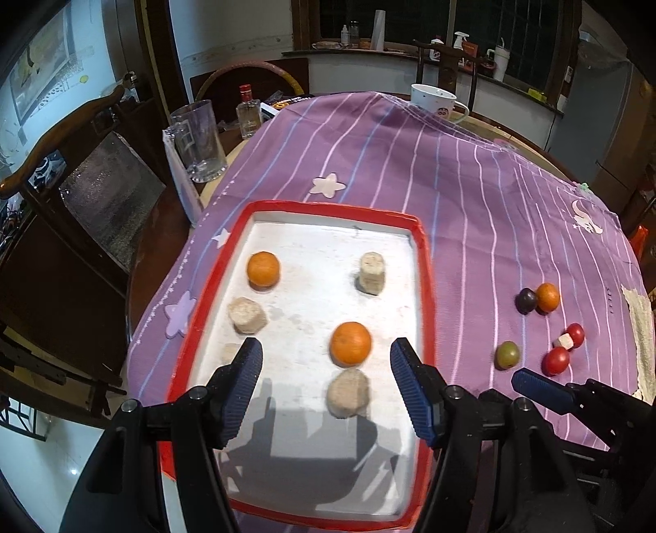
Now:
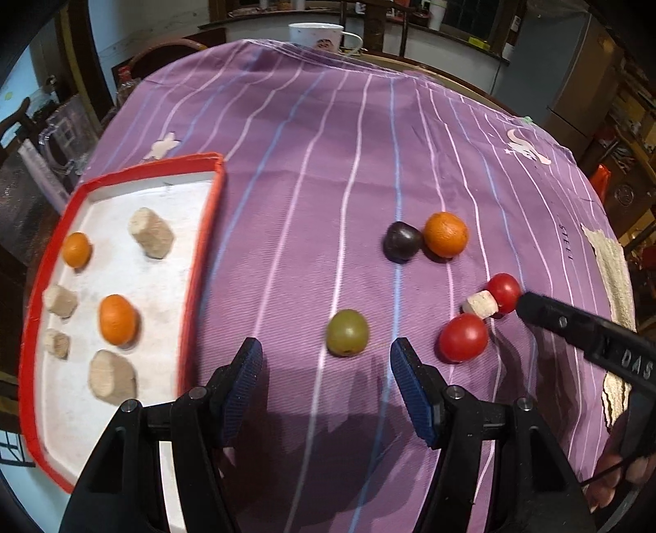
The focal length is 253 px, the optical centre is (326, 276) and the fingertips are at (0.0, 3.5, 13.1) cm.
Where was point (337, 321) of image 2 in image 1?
[504, 348]
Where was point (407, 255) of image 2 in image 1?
[529, 310]
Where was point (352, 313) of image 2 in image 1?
[511, 343]
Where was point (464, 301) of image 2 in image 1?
[556, 339]
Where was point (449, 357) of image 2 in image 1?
[549, 371]
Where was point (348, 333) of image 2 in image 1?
[511, 354]
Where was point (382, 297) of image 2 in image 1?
[517, 335]
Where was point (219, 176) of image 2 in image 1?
[422, 237]
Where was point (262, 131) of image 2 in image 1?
[422, 197]
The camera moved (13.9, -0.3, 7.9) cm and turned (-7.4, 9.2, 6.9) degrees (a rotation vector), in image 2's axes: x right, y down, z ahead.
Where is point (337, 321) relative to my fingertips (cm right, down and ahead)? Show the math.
Match in image 1: (504, 348)
Lens distortion: too large to triangulate
Depth by eye: about 14.2 cm
Right of the camera = (x - centre x) * depth / focal length = (337 - 326) * 14.2 / 253 = 0.6 cm
Down from the camera = (y - centre y) * depth / focal length = (321 - 276) * 14.2 / 253 = 2.5 cm
Offset = (right, down, depth) - fingertips = (0.6, 2.5, 14.2) - (0.0, 3.5, 13.1) = (0.6, -1.0, 1.1) cm
If I closed now, would that point be between the fingertips? maybe
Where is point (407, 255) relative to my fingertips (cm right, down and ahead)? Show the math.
Match in image 1: (529, 310)
Lens distortion: too large to triangulate
Depth by eye: about 17.4 cm
Right of the camera: about 5.8 cm
Down from the camera: about -1.5 cm
Offset = (right, down, depth) - fingertips = (5.8, -1.5, 17.4) - (0.0, 3.5, 13.1) = (5.8, -5.0, 4.3) cm
If I closed now, would that point be between the fingertips? no
